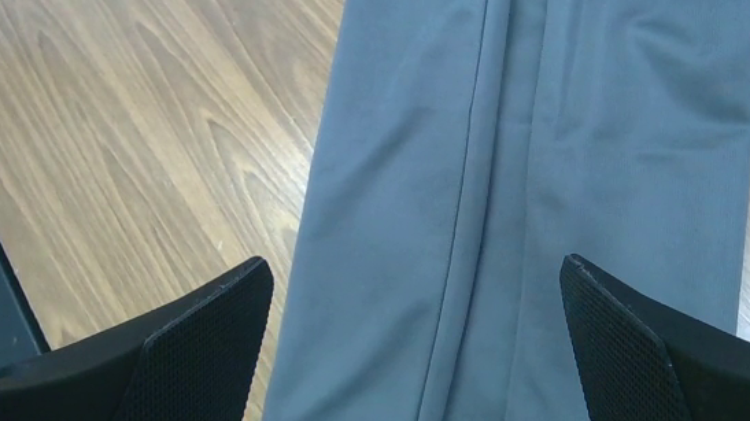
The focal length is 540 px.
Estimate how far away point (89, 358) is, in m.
0.082
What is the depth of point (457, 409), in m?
0.272
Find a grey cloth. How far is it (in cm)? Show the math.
Pixel: (542, 98)
Edge pixels: (311, 173), (745, 218)
Span in the image = sqrt((745 - 311)**2 + (218 - 173)**2) = 436 px
True span ~ 22.5 cm
Depth = focal length * true span / span in the image = 540 * 22.5 / 436 = 27.9 cm
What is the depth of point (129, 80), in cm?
36.4
